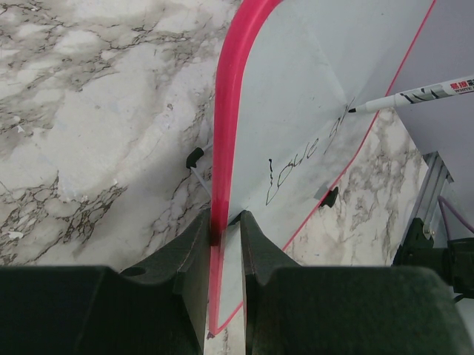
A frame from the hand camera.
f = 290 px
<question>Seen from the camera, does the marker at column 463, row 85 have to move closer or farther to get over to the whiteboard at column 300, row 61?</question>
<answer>closer</answer>
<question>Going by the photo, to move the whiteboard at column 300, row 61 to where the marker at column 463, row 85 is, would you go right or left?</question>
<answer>right</answer>
